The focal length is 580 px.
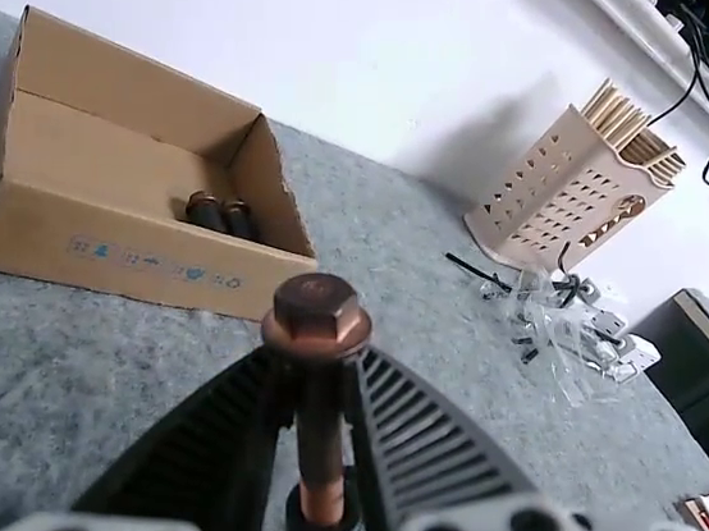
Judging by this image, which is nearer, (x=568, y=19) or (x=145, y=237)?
(x=145, y=237)

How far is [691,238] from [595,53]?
78.5cm

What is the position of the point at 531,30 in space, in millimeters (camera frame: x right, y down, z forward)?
(178, -237, 589)

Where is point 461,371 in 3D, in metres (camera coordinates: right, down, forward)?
(0.077, 0.076, 0.417)

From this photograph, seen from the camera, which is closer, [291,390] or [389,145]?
[291,390]

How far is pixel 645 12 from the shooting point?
0.625 m

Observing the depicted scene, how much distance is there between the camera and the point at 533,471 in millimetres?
385

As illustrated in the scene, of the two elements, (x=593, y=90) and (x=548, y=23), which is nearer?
(x=548, y=23)

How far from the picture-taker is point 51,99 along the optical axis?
34.1 cm

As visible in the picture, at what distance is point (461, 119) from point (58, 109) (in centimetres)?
42.0

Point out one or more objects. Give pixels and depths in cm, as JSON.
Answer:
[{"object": "pale slotted holder", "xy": [566, 190], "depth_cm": 62.6}]

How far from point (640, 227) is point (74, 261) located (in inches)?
41.88

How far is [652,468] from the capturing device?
1.639 ft

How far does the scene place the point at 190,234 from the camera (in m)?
0.259

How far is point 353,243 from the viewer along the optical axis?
0.453m

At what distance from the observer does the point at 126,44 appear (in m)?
0.427

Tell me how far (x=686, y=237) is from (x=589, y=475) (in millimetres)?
998

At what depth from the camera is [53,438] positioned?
8.23 inches
